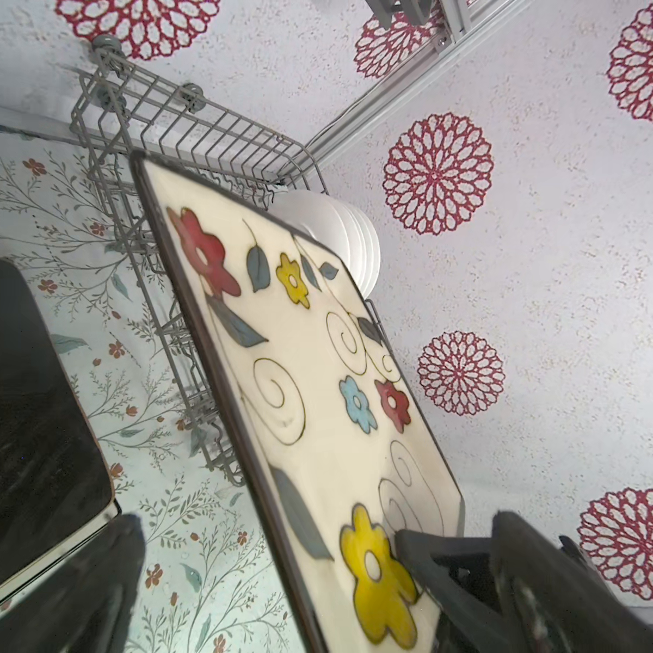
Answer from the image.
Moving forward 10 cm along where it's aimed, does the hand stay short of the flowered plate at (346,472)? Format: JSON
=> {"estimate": false}
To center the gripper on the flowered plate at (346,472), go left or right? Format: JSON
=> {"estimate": "right"}
